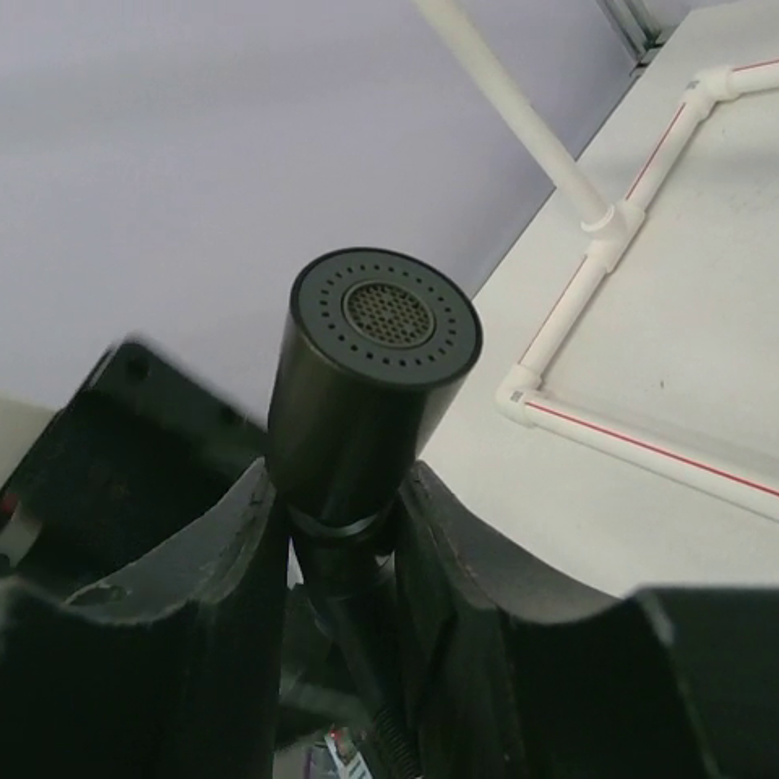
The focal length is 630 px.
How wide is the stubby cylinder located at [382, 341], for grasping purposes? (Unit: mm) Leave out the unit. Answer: 27
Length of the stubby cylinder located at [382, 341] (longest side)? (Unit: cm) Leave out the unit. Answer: 4.8
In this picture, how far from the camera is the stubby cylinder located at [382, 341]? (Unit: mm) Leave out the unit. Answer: 91
